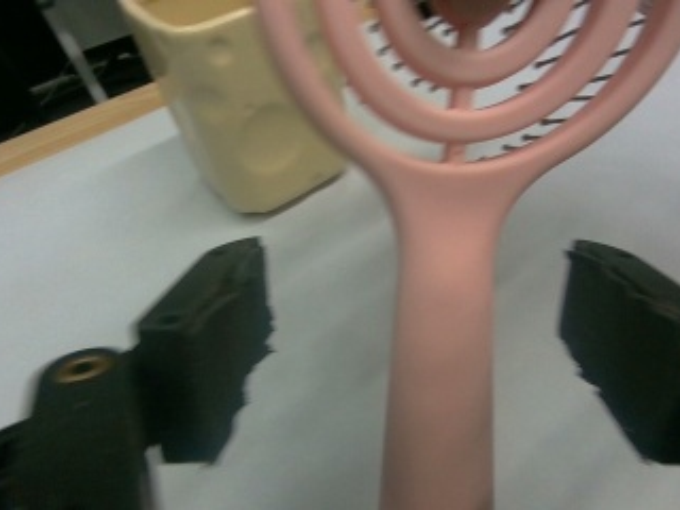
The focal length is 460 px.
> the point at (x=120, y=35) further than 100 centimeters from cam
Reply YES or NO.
YES.
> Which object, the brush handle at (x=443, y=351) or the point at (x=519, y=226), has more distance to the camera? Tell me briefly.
I'd go with the point at (x=519, y=226).
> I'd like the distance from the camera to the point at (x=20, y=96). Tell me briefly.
145.0 centimeters or so.
